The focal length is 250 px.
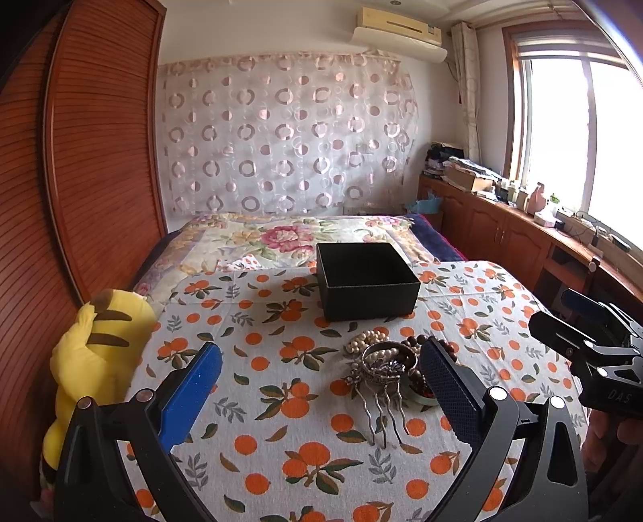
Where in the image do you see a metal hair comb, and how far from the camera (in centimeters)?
(383,371), 23.1 centimeters

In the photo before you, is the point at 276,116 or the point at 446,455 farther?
the point at 276,116

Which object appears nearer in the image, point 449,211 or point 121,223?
point 121,223

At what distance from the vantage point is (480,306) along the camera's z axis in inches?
13.96

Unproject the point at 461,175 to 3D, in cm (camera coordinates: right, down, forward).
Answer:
(110.2, -77.2, 161.5)

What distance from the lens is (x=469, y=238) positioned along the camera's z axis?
160.8 centimetres

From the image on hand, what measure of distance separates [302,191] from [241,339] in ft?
6.56

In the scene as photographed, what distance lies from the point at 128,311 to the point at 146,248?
0.74 meters

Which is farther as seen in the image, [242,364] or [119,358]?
[119,358]

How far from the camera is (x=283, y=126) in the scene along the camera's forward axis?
5.884 feet

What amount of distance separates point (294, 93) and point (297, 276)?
195.0 centimetres

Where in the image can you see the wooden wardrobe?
(80, 161)

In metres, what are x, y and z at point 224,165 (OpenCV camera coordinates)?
(-0.831, -0.928, 1.877)

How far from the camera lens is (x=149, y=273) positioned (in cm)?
79.0

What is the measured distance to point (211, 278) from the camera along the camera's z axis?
40.8 centimetres

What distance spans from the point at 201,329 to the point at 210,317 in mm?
25

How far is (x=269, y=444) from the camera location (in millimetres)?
181

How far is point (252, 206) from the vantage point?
83.10 inches

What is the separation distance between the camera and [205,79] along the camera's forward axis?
4.715 ft

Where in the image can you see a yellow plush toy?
(88,361)
